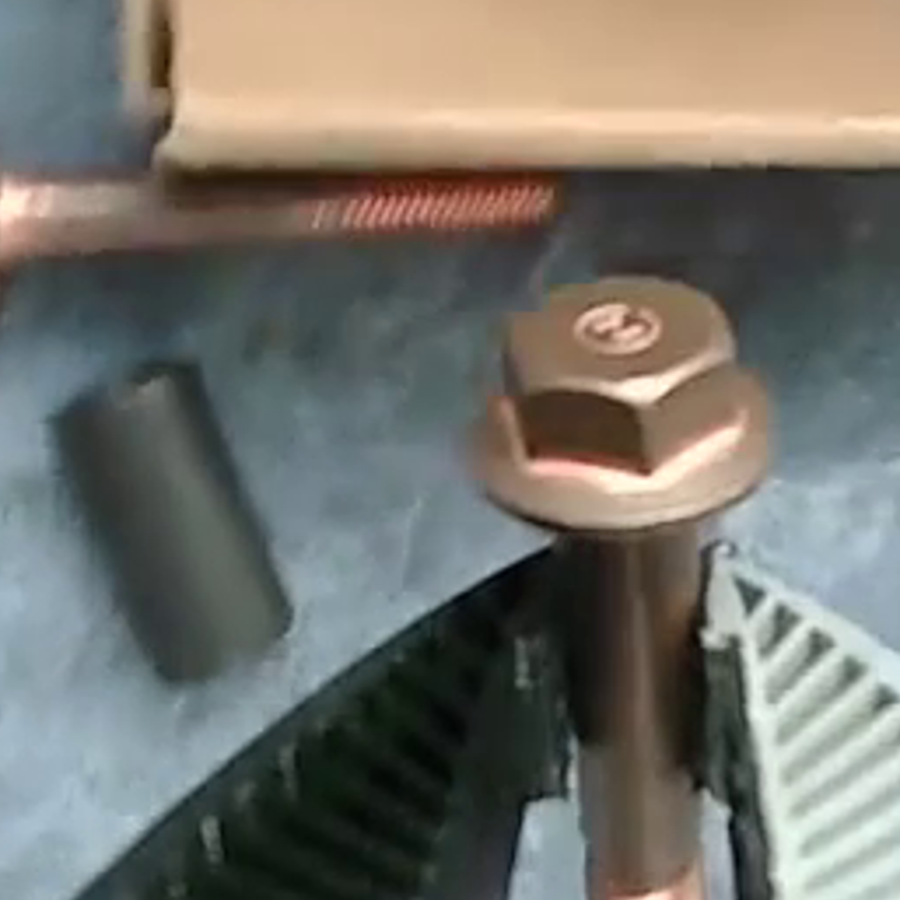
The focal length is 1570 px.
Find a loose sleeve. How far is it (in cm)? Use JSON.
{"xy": [173, 520], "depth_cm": 18.5}
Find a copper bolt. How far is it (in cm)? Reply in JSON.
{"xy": [625, 446], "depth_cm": 10.5}
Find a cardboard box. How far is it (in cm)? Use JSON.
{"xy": [831, 89], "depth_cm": 16.6}
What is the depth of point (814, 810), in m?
0.099
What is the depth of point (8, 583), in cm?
19.1
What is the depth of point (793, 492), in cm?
21.9
